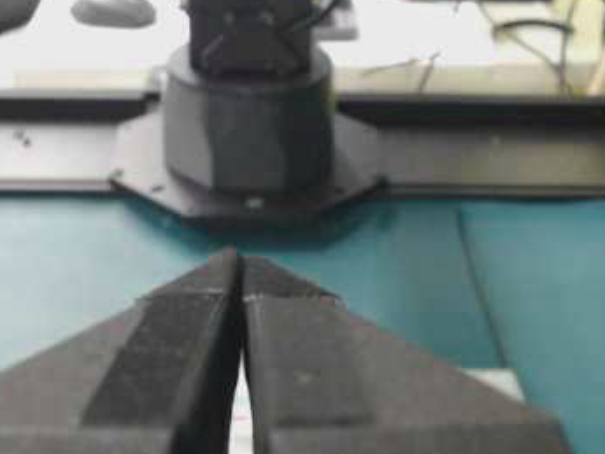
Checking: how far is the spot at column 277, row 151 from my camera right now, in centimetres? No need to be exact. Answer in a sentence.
Relative to the camera, the spot at column 277, row 151 sits at a depth of 73 centimetres.
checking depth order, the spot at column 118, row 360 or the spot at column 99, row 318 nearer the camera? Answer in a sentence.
Between the spot at column 118, row 360 and the spot at column 99, row 318, the one that comes first in depth is the spot at column 118, row 360.
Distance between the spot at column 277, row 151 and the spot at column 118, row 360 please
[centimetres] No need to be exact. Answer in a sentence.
A string stretched from the spot at column 277, row 151 to the spot at column 118, row 360 would measure 63 centimetres.
